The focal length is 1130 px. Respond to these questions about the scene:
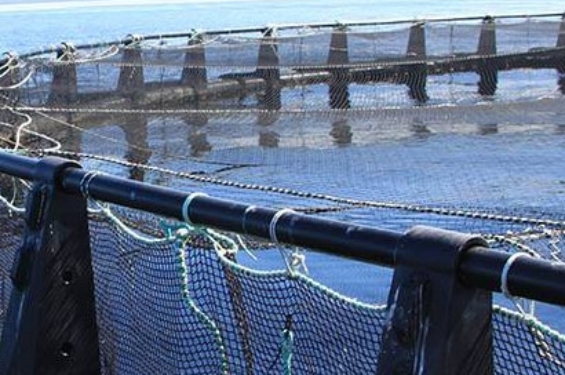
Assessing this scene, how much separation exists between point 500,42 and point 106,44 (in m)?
9.95

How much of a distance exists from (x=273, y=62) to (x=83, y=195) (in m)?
17.9

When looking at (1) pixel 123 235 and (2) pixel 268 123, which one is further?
(2) pixel 268 123

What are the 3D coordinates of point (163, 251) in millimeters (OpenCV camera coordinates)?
(-524, 281, 4958)

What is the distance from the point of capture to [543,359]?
3639 mm

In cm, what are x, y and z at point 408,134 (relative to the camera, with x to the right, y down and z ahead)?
(211, -88, 1940)

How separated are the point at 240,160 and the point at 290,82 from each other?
641cm

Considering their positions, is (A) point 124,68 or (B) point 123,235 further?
(A) point 124,68

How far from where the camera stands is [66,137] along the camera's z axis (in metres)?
15.5

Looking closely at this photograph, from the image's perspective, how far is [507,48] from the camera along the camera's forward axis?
2646cm

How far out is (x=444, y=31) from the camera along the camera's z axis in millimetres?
25858

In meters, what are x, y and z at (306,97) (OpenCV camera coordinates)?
(0.48, -1.82, 23.13)

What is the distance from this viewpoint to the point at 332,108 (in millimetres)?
22797

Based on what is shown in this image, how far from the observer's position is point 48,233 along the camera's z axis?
15.7 feet

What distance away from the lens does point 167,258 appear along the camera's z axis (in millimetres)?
5001

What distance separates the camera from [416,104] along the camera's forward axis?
24.3 meters

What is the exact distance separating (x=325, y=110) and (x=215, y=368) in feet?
53.1

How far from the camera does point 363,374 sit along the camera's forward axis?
4.60 meters

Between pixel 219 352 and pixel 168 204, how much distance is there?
76 cm

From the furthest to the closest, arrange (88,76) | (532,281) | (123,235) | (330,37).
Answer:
(330,37) > (88,76) > (123,235) > (532,281)

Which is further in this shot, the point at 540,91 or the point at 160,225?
the point at 540,91

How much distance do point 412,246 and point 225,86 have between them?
18864 mm

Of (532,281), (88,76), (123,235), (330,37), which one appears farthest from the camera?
(330,37)
